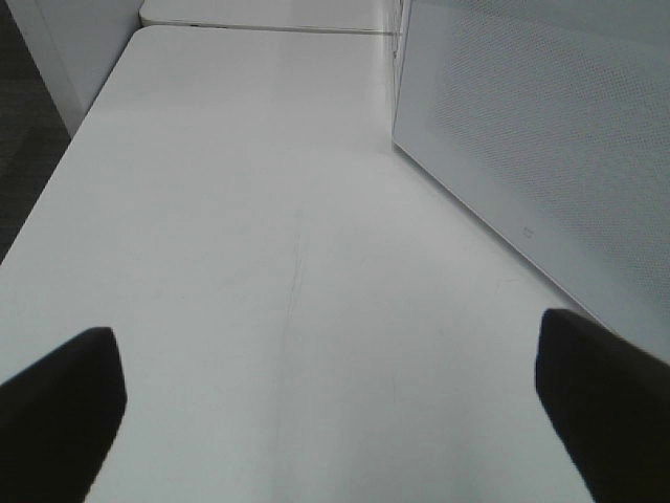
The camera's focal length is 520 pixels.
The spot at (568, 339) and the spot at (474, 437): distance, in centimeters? 28.5cm
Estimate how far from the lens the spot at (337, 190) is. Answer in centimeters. 53.0cm
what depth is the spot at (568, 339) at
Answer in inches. 4.2in
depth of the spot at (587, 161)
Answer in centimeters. 35.9cm
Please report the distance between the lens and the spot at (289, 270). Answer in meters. 0.458m
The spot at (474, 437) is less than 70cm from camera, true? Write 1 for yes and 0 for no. 1
